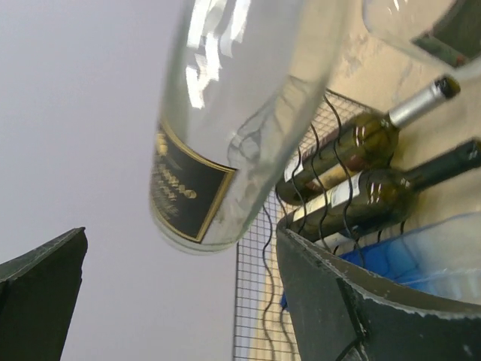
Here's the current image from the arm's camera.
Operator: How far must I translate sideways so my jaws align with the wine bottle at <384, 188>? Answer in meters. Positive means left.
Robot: -0.223
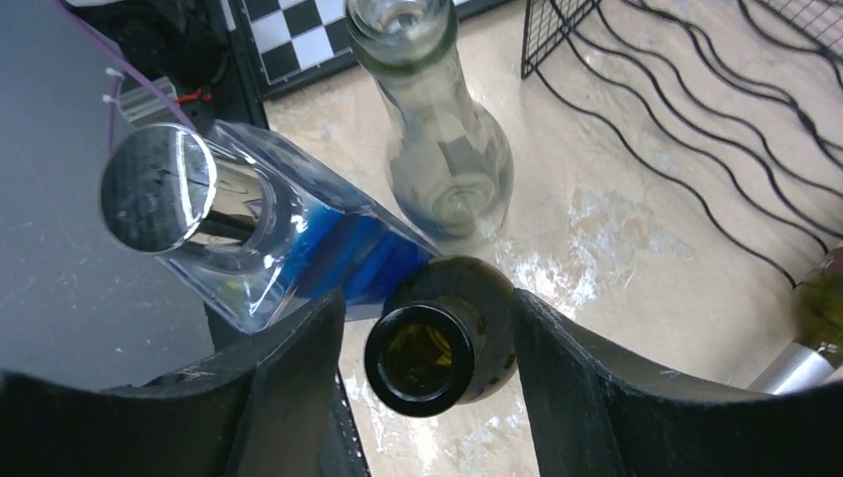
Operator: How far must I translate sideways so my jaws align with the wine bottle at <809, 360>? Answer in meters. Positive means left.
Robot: -0.271
